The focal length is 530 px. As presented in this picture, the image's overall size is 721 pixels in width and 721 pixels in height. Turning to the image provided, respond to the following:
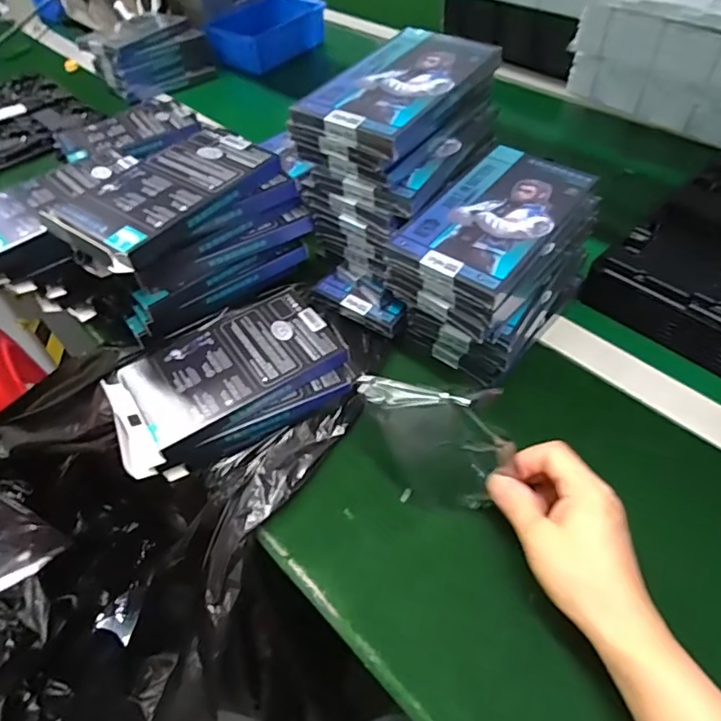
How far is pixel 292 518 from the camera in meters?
0.400

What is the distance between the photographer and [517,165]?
0.452 meters

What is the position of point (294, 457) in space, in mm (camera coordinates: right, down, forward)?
(-52, 77, 422)

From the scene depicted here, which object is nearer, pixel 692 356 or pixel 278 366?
pixel 278 366

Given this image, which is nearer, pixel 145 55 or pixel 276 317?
pixel 276 317

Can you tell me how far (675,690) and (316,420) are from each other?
0.939ft

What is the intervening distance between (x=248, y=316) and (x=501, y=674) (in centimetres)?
33.3

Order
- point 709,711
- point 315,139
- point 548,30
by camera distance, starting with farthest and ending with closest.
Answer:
point 548,30 → point 315,139 → point 709,711

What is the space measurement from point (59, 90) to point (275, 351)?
0.793 m

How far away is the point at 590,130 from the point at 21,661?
106.5 cm

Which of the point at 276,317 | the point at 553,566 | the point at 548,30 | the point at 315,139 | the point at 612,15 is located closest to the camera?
the point at 553,566

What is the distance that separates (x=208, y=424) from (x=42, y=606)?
0.447 meters

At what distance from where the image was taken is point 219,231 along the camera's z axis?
0.452 metres

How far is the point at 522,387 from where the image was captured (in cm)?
51.3

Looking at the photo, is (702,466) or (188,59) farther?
(188,59)

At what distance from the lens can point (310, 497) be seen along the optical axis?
410 mm

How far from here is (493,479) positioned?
0.366 meters

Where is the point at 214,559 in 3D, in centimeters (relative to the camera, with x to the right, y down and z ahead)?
(-10.9, 14.8, 39.6)

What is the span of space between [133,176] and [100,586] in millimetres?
845

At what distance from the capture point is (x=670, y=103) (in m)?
0.731

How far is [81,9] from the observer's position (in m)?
1.071

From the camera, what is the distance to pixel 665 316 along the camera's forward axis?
0.492 m

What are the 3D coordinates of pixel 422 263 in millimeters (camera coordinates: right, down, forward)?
(45, -70, 382)
